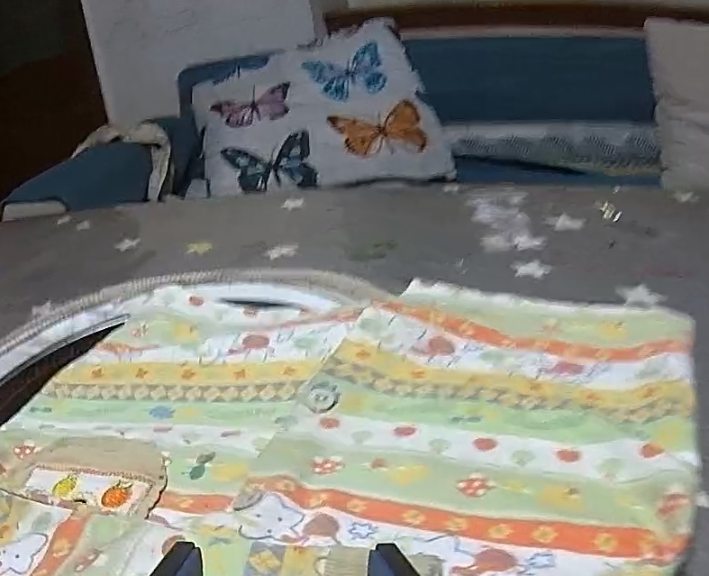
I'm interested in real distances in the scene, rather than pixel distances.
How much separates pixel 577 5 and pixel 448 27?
17.46 inches

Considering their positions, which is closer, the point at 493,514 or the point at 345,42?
the point at 493,514

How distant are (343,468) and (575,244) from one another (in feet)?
0.891

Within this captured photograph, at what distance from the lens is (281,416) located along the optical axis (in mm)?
303

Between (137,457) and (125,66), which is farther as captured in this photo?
(125,66)

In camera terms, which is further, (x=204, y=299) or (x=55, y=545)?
(x=204, y=299)

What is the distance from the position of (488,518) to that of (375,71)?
164.0 cm

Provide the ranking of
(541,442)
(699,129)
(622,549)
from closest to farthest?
1. (622,549)
2. (541,442)
3. (699,129)

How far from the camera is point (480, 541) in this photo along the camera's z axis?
215 mm

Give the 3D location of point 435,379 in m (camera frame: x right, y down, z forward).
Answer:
(0.038, 0.042, 0.311)

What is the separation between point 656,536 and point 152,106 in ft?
7.484

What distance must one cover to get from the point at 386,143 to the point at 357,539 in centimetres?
151.4

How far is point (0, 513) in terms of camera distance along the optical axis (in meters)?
0.232

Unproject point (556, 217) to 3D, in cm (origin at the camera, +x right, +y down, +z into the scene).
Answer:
(15.7, -5.8, 50.6)

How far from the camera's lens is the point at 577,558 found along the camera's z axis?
0.199m

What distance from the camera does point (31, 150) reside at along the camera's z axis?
8.430 feet

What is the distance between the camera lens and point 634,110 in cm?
174.6

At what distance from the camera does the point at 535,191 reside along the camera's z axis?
1.867 ft

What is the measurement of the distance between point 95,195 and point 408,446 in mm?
1512

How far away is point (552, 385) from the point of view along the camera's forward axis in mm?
295

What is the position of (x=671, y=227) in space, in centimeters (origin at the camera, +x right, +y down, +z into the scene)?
(24.1, -5.3, 47.0)

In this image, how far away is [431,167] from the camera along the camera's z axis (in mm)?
1683

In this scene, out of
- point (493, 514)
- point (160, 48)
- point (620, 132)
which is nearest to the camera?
point (493, 514)
